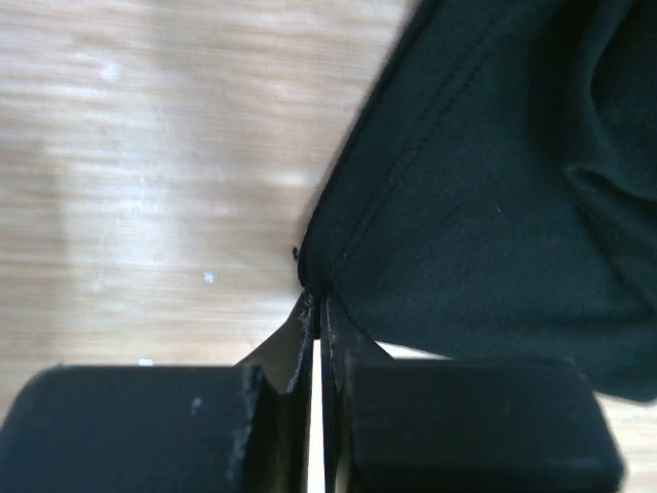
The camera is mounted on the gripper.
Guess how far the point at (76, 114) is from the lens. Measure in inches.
~4.6 in
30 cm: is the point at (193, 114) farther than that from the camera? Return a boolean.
false
